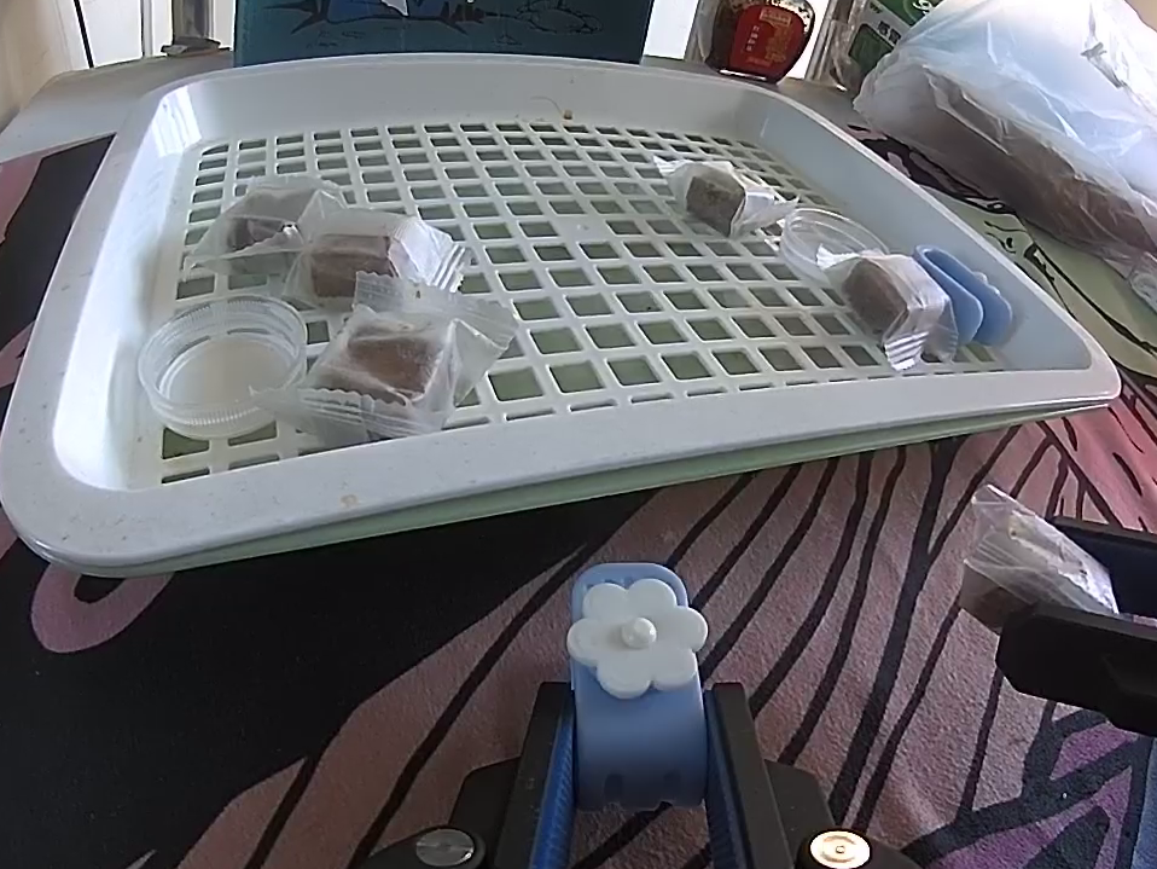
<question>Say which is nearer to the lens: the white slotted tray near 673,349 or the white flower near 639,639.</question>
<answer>the white flower</answer>
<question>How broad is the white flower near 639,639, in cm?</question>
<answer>around 2.2 cm</answer>
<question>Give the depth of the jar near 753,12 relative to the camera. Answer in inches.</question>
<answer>around 18.2 in</answer>
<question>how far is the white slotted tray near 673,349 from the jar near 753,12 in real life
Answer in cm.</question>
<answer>around 43.2 cm</answer>
